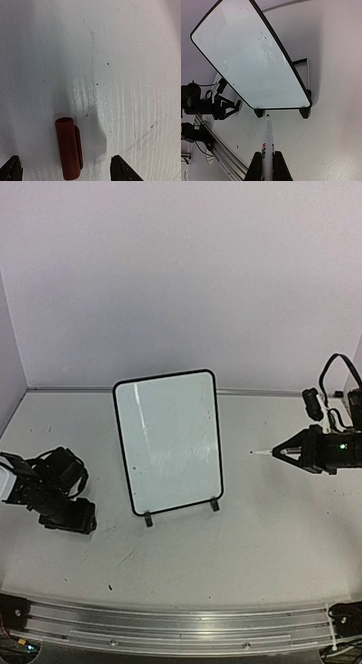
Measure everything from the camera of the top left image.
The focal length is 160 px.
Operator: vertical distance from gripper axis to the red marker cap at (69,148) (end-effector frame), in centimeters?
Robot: 1.0 cm up
